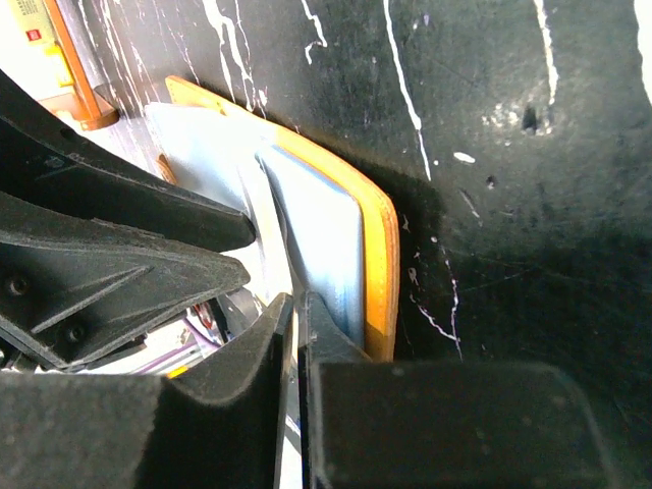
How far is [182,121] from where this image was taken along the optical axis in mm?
184

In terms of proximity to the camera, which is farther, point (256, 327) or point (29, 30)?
point (29, 30)

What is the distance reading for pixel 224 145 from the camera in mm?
162

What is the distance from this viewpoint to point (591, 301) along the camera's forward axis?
2.63 inches

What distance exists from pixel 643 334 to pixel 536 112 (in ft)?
0.11

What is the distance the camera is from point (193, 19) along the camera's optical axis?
0.16 m

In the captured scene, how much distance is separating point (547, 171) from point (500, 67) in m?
0.02

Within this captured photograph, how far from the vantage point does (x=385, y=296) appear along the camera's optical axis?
0.10 m

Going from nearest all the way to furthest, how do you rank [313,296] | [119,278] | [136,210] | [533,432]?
[533,432] → [313,296] → [119,278] → [136,210]

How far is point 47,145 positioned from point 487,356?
6.52 inches

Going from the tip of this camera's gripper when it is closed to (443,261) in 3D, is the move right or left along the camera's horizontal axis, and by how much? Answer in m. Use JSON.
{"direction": "right", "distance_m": 0.035}

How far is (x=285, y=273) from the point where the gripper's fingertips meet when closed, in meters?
0.01

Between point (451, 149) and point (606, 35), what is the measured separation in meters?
0.03

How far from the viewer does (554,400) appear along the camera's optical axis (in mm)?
32

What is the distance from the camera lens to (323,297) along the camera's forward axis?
0.437 feet

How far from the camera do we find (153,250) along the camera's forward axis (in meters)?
0.15

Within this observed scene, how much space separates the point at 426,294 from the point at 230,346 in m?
0.05

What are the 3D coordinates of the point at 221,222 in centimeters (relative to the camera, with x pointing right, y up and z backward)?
(-4.3, 0.9, -18.3)

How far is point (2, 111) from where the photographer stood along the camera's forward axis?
0.15m

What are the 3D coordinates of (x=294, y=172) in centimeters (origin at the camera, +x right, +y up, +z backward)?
(-0.9, 2.0, -12.2)

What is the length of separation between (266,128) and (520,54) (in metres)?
0.09

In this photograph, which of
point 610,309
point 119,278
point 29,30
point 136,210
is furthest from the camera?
point 29,30

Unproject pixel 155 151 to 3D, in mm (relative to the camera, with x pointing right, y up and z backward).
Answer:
(-135, 74, -347)

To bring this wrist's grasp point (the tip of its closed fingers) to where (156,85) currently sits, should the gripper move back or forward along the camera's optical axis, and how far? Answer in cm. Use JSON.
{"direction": "forward", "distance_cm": 10.0}

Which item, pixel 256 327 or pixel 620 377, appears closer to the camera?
pixel 620 377

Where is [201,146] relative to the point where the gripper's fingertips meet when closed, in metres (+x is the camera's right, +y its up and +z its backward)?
(-0.041, 0.060, -0.032)

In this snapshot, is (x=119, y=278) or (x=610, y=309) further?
(x=119, y=278)
